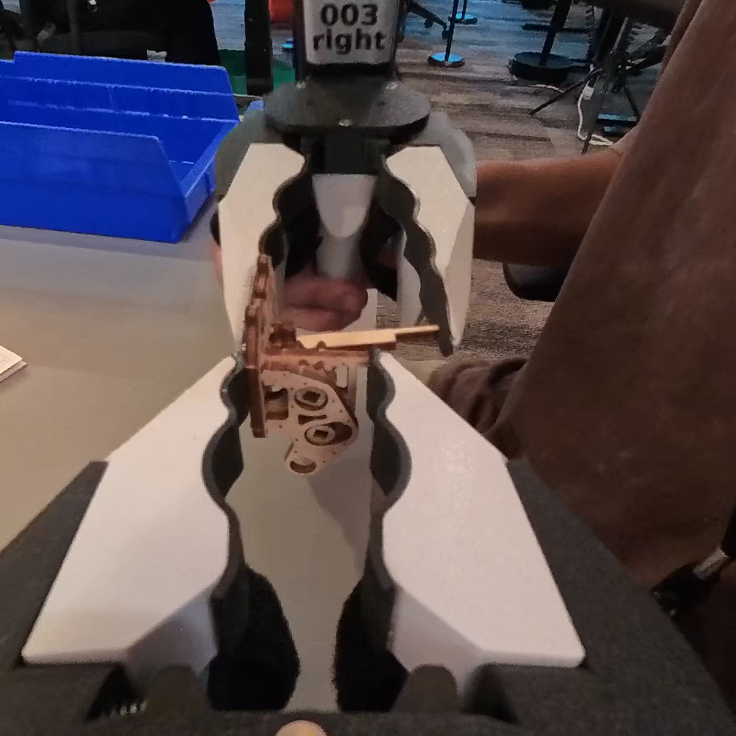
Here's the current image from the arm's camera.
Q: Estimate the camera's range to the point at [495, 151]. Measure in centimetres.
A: 256.8 cm.
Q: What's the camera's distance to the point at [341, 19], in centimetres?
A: 22.1 cm.
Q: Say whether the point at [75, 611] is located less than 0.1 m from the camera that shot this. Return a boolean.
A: True
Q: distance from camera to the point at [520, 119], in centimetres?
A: 292.7 cm.
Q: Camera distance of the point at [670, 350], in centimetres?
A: 22.6 cm.
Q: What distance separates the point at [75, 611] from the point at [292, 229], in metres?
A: 0.179 m.
